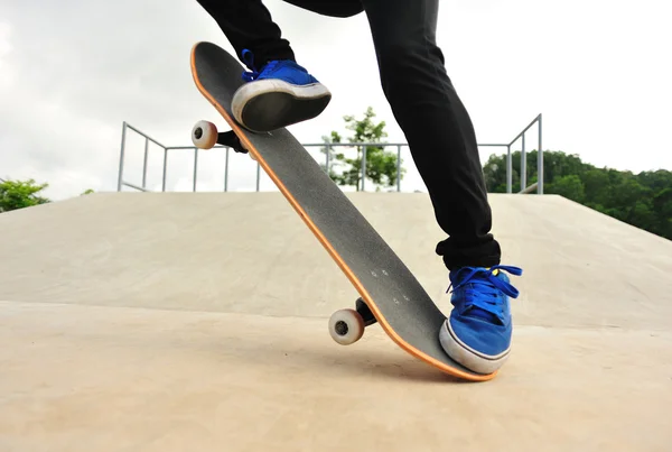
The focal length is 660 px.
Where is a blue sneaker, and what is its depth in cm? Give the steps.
Location: (479, 317)
Endpoints: (474, 370), (485, 268)
Size in the image = sqrt((485 - 474)^2 + (370 - 268)^2) = 103 px
True size: about 16.4 cm
Distance = focal length * true size / size in the image = 660 * 16.4 / 103 = 105.1 cm
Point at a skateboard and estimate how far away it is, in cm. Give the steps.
Location: (329, 223)
Endpoints: (192, 48), (464, 378)
Size in the image = sqrt((464 - 192)^2 + (378 - 48)^2) = 428 px
True size: about 78.7 cm
Distance = focal length * true size / size in the image = 660 * 78.7 / 428 = 121.4 cm
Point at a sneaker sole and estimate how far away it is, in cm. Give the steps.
Location: (278, 104)
Endpoints: (232, 109), (330, 98)
Size in the image = sqrt((330 - 232)^2 + (109 - 98)^2) = 99 px
True size: about 19.1 cm
Distance = focal length * true size / size in the image = 660 * 19.1 / 99 = 127.3 cm
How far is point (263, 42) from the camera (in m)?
1.34
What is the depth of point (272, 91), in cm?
124.0
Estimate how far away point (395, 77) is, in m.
1.08
